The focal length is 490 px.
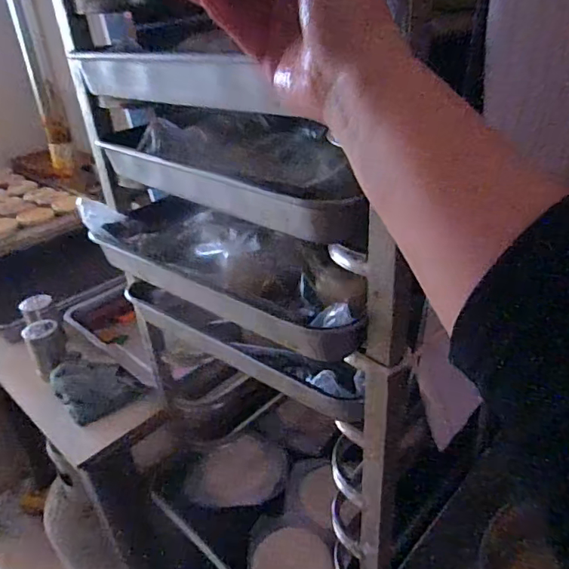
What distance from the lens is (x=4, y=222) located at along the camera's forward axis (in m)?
1.554

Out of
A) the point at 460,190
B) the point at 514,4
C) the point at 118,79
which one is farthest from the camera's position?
the point at 118,79

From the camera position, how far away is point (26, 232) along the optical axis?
1504mm

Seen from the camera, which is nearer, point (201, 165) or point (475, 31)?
point (475, 31)

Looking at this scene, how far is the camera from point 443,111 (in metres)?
0.228

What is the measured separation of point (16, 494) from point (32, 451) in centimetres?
15.4

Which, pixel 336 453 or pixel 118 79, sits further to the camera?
pixel 336 453

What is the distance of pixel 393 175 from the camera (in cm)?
23.4

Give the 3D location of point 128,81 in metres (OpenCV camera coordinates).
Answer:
(-0.155, -0.202, 0.488)

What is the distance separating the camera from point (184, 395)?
91.1 cm

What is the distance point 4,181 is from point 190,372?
159.3 cm

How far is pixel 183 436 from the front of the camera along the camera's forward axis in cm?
92.0

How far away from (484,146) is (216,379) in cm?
78.5

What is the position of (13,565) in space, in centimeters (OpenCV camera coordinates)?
(-90.0, 93.3, 162.7)

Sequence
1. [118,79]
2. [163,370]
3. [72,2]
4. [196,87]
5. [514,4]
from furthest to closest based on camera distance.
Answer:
[163,370], [72,2], [118,79], [196,87], [514,4]

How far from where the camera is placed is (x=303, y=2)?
0.228 m

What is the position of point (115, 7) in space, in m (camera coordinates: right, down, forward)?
(-0.196, -0.321, 0.568)

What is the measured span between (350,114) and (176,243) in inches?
16.14

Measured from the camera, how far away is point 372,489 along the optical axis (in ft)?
1.655

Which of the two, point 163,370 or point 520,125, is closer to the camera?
point 520,125

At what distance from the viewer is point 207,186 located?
0.484 m

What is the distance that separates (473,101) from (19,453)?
1.852 metres

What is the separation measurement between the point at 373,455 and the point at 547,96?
34.0cm
